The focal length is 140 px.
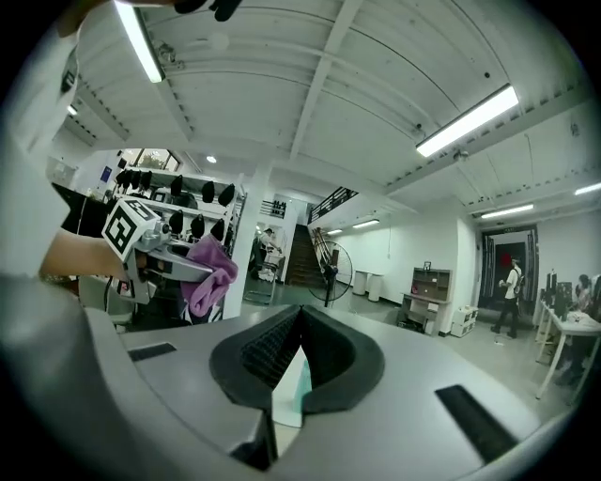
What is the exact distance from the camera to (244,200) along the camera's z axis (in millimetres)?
2108

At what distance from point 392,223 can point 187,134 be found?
17.549 feet

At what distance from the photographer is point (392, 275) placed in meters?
3.424

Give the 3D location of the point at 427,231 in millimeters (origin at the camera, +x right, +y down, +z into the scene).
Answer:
(2961, -83, 2688)

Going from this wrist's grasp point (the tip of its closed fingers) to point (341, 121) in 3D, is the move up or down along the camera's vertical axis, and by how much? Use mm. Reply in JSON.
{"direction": "up", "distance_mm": 1528}

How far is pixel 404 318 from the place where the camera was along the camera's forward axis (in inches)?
99.55

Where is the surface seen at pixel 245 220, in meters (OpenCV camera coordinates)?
(-0.833, -0.225, 2.075)

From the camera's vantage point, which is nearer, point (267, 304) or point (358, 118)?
point (358, 118)

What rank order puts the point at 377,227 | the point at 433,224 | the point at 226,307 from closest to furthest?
the point at 226,307, the point at 433,224, the point at 377,227

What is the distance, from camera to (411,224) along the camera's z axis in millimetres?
3156

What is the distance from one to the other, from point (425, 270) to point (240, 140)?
4560 millimetres

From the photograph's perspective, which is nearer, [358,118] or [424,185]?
[358,118]

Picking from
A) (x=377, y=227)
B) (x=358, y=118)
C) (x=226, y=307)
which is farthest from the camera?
(x=377, y=227)

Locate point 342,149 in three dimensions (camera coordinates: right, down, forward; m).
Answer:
(0.669, -1.374, 2.057)

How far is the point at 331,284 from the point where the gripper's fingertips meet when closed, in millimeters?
1880

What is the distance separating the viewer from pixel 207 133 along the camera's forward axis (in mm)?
1985

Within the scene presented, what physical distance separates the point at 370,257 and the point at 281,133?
4.340 meters

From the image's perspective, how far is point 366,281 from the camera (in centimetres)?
417.8

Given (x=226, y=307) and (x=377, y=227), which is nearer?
(x=226, y=307)

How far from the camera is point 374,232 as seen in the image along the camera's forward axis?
14.897 feet

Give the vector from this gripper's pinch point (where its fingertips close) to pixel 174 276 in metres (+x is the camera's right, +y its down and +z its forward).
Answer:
(-0.177, 0.007, 0.057)

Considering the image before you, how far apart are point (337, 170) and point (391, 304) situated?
346.6cm

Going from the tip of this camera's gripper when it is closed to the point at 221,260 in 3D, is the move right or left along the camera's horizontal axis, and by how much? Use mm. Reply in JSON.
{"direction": "left", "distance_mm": 127}

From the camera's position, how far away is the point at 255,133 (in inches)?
78.47

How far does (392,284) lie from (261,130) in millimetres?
4538

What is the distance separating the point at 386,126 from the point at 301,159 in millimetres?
1456

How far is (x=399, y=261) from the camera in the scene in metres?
3.325
